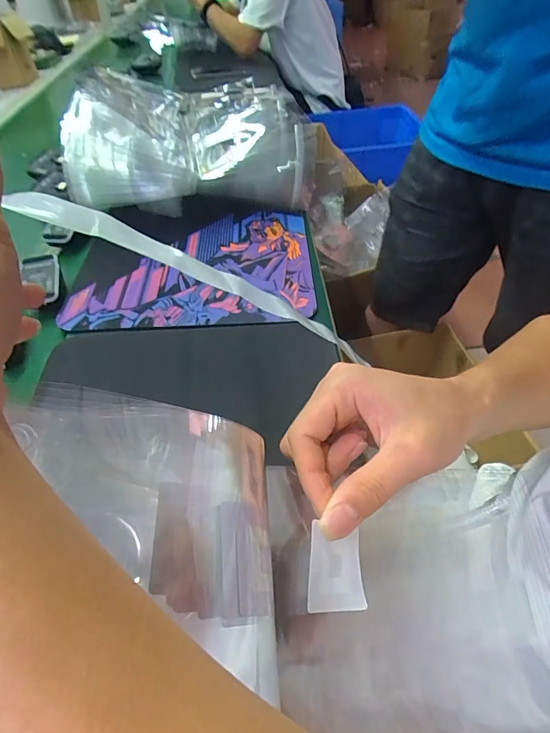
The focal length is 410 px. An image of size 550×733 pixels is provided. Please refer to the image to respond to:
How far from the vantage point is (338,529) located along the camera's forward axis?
0.205 meters

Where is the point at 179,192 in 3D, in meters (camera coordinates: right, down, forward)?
(-0.135, -0.245, 0.582)

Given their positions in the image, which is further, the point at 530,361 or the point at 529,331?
the point at 529,331

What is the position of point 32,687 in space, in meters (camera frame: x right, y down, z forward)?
(-0.045, 0.060, 0.077)

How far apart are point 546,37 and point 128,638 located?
66.9 cm

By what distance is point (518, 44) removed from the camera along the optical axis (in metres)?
0.493

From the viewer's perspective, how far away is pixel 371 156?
1.212 metres

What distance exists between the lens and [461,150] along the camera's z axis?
599 millimetres

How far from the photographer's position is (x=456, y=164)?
2.056ft

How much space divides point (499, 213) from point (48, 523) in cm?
72.7

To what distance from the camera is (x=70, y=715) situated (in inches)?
3.04

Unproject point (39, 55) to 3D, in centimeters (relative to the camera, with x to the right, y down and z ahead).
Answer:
(-93.0, -123.3, 164.0)

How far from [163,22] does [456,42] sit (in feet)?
6.732

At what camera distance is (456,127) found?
602 millimetres

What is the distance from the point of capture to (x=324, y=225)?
1.049 metres

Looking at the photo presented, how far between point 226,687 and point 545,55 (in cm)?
66.2

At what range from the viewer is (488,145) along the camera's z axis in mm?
565

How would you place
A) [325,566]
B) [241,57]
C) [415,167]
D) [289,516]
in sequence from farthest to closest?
[241,57] → [415,167] → [289,516] → [325,566]

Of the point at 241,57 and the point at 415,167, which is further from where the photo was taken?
the point at 241,57

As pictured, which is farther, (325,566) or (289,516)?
(289,516)

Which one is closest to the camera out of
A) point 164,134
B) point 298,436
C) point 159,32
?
point 298,436

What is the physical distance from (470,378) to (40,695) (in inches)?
10.07

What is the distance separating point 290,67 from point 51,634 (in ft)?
5.980
